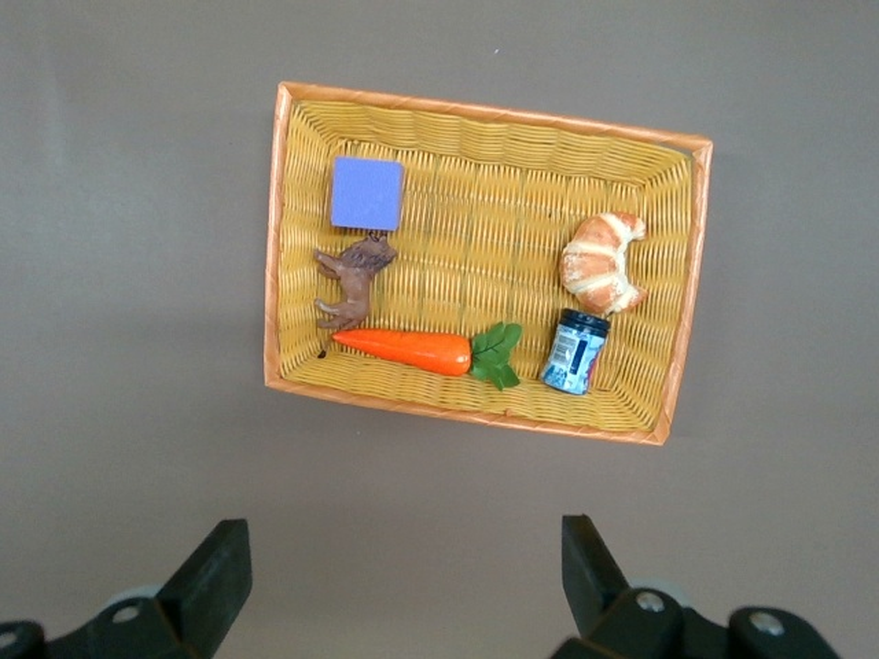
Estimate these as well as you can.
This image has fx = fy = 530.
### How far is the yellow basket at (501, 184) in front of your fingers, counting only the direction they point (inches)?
15.5 in.

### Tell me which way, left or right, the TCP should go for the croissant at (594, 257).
Right.

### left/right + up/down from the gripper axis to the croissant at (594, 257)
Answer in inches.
Right: 6.2 in / up: 3.5 in.

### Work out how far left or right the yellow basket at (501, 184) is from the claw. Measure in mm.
Right: 74 mm.

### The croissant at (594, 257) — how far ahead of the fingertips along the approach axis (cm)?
34.7 cm.

